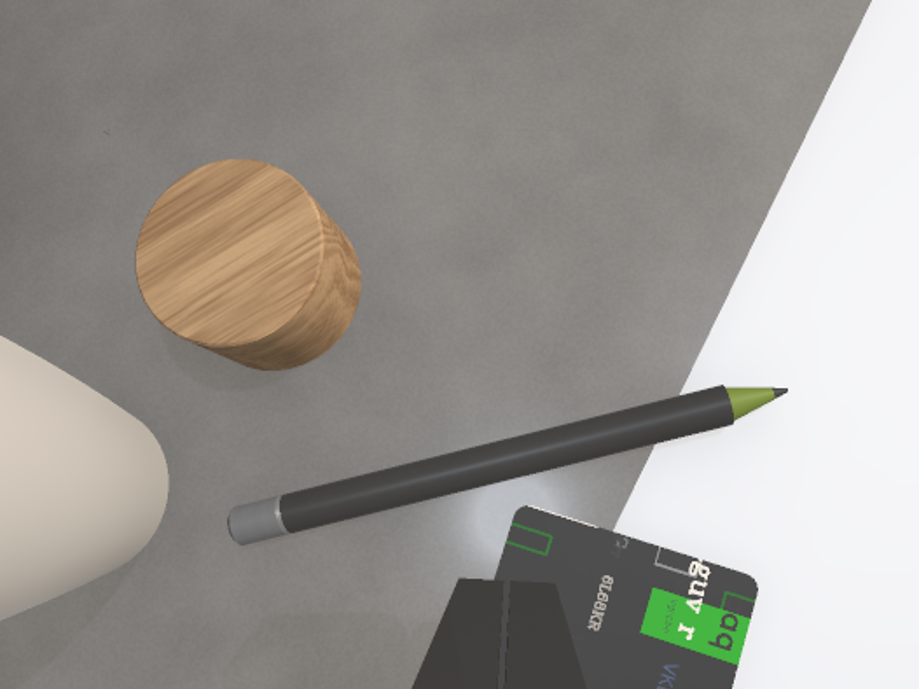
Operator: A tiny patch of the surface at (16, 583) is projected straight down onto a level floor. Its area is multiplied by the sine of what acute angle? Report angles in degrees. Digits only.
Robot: 8
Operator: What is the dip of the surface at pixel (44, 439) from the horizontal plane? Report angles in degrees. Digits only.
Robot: 82
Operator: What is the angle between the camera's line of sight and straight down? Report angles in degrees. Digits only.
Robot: 17
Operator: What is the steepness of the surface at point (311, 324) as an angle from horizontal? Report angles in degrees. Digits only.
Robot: 90
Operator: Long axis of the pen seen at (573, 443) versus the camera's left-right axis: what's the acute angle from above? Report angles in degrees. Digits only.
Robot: 12
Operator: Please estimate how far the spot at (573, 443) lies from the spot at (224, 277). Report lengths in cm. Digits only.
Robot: 8
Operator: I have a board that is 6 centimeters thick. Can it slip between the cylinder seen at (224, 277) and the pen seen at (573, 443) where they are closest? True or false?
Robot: false
